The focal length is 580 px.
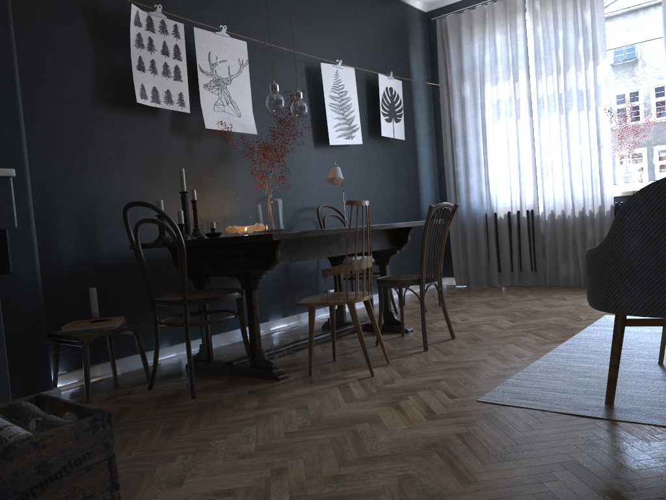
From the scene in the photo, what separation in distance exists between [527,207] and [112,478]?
493 cm

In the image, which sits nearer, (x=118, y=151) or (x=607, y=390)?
(x=607, y=390)

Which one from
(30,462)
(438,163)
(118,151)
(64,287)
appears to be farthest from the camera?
(438,163)

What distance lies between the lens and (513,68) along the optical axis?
548 cm

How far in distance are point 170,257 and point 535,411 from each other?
2.36m

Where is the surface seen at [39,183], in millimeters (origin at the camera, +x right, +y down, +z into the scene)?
(-1517, -389, 2985)

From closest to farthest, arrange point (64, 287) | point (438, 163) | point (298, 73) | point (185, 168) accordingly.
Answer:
point (64, 287) < point (185, 168) < point (298, 73) < point (438, 163)

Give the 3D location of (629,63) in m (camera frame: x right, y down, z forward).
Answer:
(2.69, -1.77, 5.23)

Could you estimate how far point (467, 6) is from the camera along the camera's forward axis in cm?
590

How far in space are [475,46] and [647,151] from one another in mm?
1900

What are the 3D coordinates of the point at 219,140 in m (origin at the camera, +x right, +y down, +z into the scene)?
(-0.77, -0.80, 3.93)

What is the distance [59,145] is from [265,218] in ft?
4.33

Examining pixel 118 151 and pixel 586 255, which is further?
pixel 118 151

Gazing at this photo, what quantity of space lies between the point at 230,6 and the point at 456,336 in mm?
2731

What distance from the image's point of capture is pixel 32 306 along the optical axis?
2649mm

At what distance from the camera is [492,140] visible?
5732mm

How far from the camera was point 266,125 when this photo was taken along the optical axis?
14.1 feet

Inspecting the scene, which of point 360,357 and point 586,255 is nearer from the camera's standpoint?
point 586,255

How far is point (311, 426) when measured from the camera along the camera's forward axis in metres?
2.14

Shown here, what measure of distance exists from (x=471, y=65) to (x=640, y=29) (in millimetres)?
1493

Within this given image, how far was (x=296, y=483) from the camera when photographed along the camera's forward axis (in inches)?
65.8

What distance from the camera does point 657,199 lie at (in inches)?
70.4

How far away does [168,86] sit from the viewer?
3.50 m
